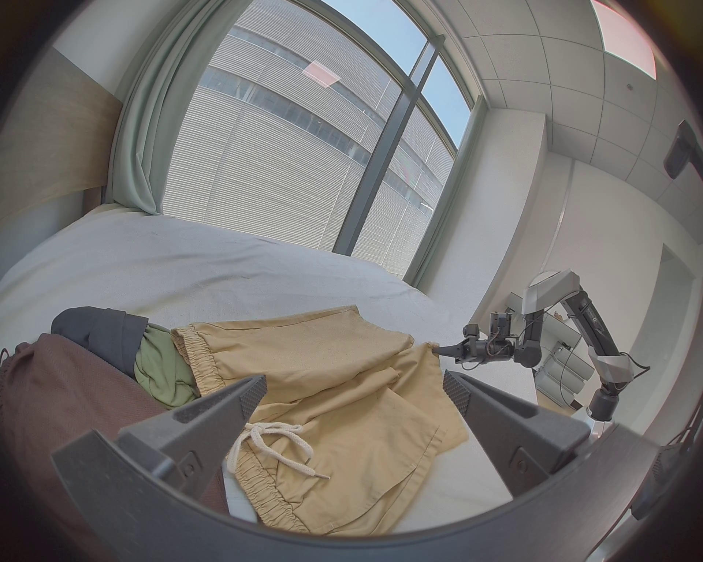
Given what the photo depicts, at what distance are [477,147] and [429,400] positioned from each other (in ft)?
8.735

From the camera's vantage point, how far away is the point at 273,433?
15.8 centimetres

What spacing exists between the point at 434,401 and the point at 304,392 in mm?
280

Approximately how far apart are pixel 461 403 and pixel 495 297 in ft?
8.811

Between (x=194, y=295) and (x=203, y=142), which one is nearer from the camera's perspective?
(x=194, y=295)

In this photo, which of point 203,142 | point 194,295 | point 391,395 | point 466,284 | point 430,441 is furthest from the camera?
point 466,284

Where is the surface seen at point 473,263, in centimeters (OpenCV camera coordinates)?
(129.2, -19.1, 178.0)

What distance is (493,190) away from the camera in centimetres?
162.2

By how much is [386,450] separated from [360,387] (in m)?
0.103

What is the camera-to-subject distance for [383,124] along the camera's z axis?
4.227 ft

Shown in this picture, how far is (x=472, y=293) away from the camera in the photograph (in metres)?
1.770

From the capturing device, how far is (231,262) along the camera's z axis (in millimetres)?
548

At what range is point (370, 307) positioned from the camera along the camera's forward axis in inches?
27.27

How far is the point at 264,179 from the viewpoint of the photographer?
99.4cm

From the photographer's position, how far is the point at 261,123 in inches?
32.06

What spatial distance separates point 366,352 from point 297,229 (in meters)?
1.123

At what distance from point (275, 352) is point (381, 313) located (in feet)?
1.487

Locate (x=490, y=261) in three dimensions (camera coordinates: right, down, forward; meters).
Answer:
(1.426, -0.208, 1.669)

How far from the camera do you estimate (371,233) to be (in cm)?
164.4

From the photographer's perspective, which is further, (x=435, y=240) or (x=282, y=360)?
(x=435, y=240)

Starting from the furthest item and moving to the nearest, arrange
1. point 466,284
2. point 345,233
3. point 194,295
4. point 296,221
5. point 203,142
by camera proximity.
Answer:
1. point 466,284
2. point 345,233
3. point 296,221
4. point 203,142
5. point 194,295

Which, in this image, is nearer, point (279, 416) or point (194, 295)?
point (279, 416)

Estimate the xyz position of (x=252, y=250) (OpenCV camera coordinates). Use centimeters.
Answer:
(-41.1, -12.7, 73.1)
